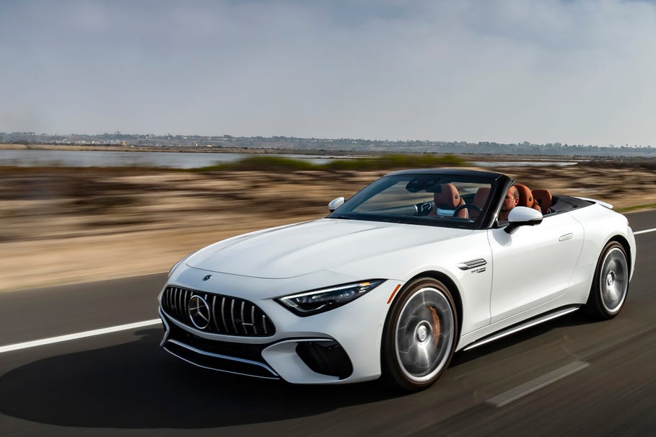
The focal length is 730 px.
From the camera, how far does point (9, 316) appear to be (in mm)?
6446

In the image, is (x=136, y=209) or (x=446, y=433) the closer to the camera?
(x=446, y=433)

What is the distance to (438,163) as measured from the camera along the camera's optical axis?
29.5m

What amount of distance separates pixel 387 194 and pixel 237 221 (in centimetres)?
843

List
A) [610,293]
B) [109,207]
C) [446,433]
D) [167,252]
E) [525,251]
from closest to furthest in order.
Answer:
[446,433]
[525,251]
[610,293]
[167,252]
[109,207]

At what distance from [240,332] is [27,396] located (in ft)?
4.58

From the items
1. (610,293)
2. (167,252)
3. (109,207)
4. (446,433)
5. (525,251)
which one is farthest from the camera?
(109,207)

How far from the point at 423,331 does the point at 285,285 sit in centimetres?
93

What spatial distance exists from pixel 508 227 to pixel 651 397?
4.80 ft

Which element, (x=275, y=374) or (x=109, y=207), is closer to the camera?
(x=275, y=374)

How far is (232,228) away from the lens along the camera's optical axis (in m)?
12.8

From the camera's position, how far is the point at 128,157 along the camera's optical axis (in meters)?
25.8

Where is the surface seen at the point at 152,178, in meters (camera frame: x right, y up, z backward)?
(-4.60, 1.05, -19.60)

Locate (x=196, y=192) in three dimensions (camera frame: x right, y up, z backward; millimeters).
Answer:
(-3118, 610, -17671)

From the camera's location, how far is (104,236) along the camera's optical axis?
1155 cm

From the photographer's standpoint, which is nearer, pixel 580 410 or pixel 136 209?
pixel 580 410

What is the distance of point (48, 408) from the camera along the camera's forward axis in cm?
419

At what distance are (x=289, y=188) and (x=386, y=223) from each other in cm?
1497

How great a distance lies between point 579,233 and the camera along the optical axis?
5.77 m

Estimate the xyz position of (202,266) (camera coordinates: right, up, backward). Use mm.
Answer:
(-769, -295, -4554)

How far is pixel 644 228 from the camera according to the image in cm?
1301

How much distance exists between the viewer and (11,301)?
712 centimetres

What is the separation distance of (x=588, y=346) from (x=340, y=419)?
7.52ft
